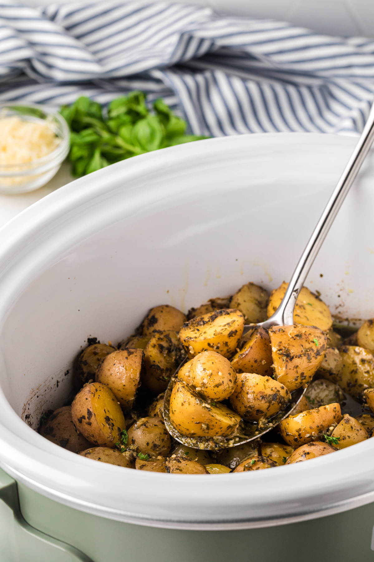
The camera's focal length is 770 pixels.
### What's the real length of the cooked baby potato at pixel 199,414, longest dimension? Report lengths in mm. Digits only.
42

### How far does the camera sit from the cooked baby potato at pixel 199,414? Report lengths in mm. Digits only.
452

